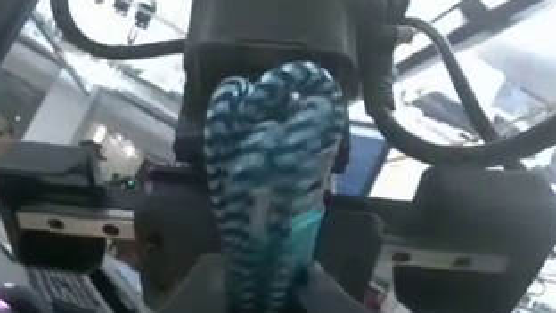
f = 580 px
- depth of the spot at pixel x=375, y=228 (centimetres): 18.9
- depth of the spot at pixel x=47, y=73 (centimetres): 437.5
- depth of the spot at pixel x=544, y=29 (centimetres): 401.5
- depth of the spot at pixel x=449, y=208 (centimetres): 20.1
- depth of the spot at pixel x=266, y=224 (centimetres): 8.7
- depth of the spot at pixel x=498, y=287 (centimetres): 21.2
